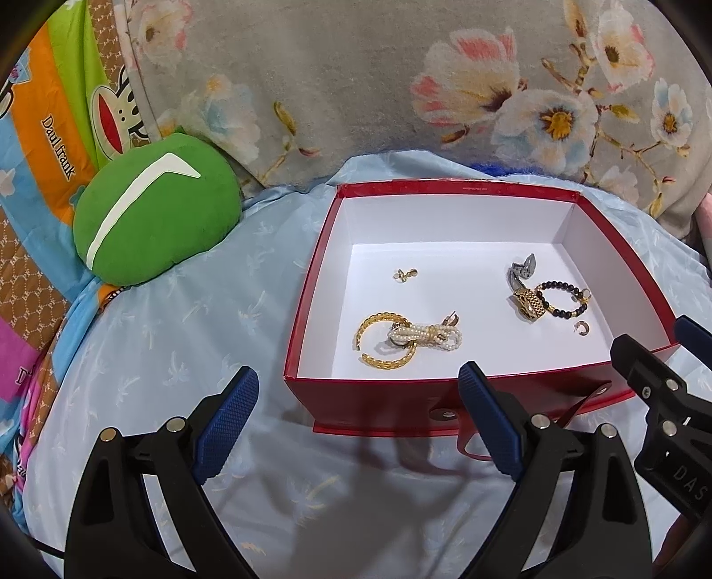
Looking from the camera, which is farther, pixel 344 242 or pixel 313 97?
pixel 313 97

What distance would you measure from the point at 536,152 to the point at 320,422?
0.526 m

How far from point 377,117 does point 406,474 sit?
18.72 inches

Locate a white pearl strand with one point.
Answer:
(423, 334)

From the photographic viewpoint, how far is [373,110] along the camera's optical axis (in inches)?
14.94

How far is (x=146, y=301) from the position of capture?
0.345 m

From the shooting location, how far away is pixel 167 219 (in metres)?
0.373

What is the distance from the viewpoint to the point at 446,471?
0.527 ft

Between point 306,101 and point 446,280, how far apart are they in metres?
0.357

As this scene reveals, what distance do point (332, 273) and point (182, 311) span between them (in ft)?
0.735

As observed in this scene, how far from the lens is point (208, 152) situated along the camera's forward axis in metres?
0.433

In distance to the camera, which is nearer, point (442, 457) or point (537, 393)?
point (537, 393)

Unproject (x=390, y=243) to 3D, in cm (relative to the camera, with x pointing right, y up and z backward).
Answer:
(4.6, 6.1, -35.9)

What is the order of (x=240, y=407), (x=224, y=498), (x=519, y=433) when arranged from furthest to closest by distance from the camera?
1. (x=224, y=498)
2. (x=240, y=407)
3. (x=519, y=433)

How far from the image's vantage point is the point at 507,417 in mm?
68

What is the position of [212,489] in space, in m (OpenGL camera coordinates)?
(-0.118, -0.165, -0.157)

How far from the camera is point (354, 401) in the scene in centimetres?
15.3

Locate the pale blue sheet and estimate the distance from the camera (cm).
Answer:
[177,348], 27.3 cm

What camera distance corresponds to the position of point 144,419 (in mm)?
202

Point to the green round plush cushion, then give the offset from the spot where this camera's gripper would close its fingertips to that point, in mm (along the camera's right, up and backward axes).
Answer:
(155, 214), offset (-339, 162, -230)
